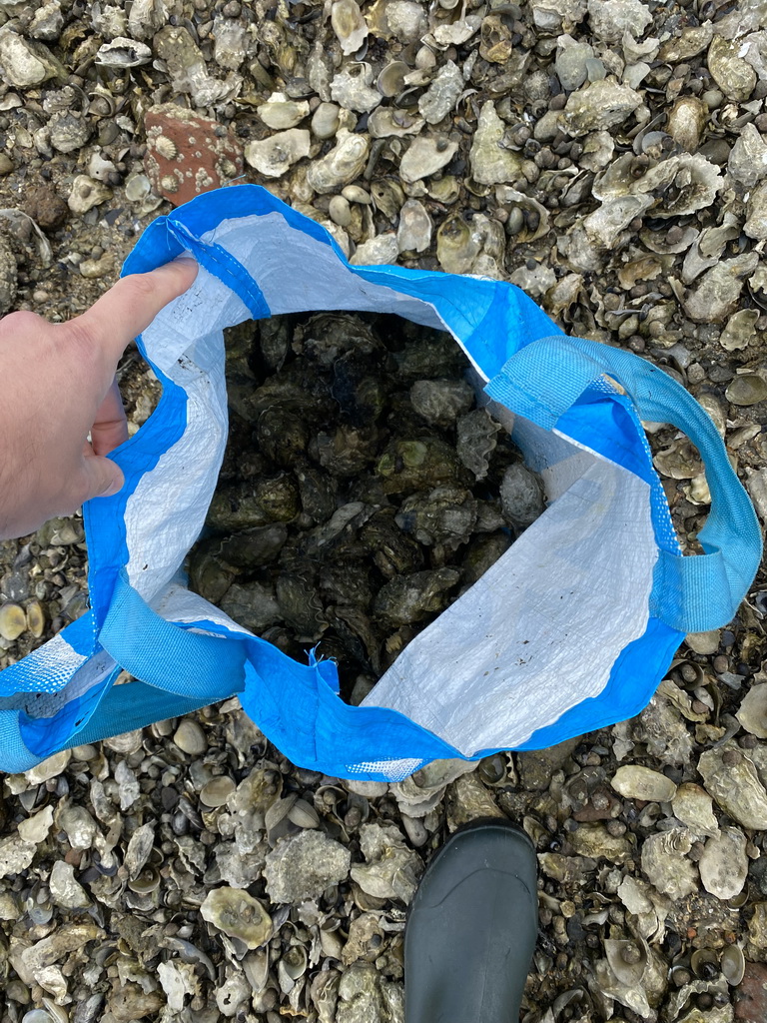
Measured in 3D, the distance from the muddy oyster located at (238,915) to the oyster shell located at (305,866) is 8 centimeters.
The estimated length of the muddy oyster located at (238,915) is 7 centimeters.
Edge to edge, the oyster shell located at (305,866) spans 6 centimeters.
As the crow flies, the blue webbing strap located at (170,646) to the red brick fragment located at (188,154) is 52 centimeters.
